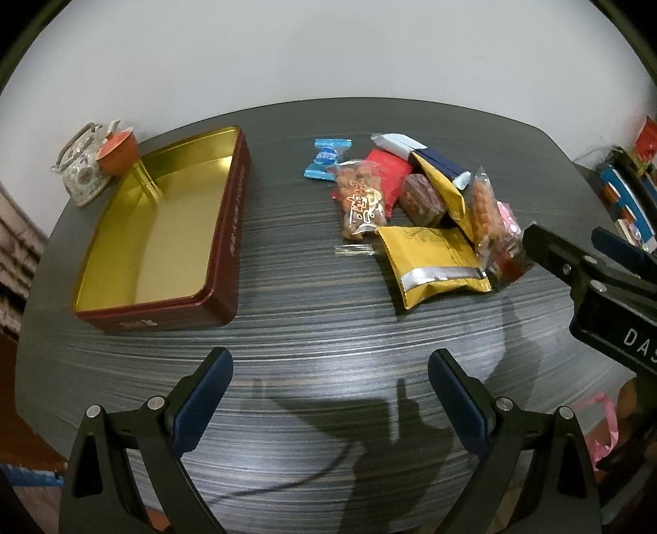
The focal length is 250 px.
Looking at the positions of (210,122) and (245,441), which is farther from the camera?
(210,122)

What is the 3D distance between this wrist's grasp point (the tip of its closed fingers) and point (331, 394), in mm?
60

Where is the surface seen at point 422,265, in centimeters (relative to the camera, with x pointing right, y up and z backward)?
(7.0, 0.9, -18.0)

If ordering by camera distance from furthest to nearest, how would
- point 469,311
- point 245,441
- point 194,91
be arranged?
point 194,91 → point 469,311 → point 245,441

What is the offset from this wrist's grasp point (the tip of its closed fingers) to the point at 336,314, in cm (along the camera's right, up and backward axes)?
(0.7, 0.6, -6.4)

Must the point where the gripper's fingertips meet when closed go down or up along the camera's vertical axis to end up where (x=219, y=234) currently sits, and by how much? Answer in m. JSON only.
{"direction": "up", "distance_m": 0.067}

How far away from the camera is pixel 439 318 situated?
0.19 metres

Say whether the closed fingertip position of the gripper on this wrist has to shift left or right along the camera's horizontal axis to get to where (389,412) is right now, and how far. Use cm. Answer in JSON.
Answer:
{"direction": "right", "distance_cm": 4.3}

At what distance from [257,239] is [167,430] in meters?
0.20

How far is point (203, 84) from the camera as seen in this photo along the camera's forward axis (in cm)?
32.1

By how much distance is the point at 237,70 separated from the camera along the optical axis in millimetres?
313

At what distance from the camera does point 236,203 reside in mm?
223

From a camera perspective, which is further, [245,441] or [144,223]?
[144,223]

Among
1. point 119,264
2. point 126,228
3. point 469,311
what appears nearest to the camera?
point 469,311

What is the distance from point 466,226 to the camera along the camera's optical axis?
19.3 centimetres

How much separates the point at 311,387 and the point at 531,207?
0.34 meters

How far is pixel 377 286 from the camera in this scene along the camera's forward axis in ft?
0.67

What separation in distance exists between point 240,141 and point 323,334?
226 mm

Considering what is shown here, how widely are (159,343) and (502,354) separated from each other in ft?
0.98

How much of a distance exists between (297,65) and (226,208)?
0.34m

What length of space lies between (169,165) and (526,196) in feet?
1.66

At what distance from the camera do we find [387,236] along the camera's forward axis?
0.19 meters

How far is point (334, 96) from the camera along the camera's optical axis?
386mm

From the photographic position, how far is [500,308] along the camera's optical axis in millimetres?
190

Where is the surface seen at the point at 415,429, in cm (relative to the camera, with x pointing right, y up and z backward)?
(6.2, -10.9, -15.0)

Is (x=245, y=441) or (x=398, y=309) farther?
(x=398, y=309)

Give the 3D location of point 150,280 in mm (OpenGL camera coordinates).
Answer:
(-183, -3, -213)
